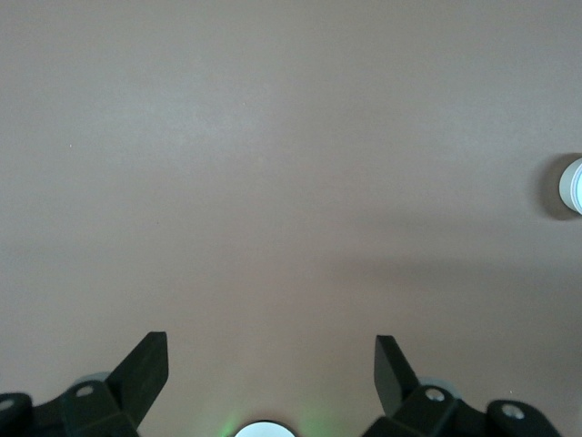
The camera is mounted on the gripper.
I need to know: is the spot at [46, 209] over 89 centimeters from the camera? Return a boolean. False
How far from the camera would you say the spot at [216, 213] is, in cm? The depth is 64.8 centimeters.
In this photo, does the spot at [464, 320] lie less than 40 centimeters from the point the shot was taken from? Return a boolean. False
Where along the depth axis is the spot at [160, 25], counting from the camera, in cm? 60.1 centimeters.
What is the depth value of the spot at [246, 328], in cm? Roughly 68.0 centimeters.
